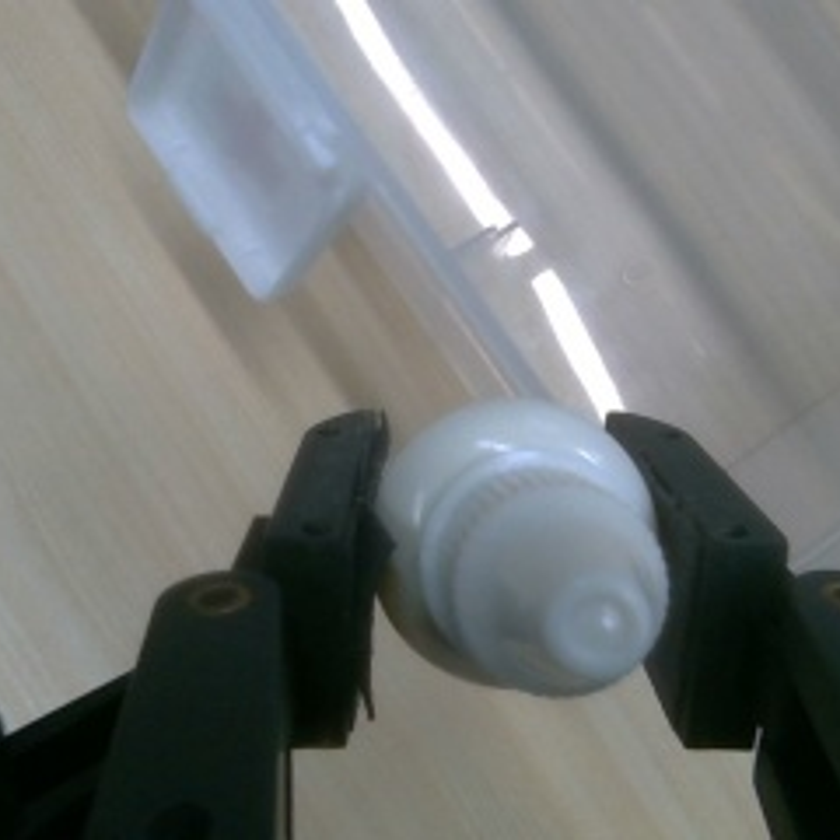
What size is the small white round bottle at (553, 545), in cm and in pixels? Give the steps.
Physical size ≈ 2.8 cm
Endpoints: (389, 563), (657, 534)
Size in pixels = sqrt((657 - 389)^2 + (563 - 534)^2) = 270 px
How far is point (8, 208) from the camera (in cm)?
25.1
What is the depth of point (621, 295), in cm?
25.8
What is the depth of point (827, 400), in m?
0.259
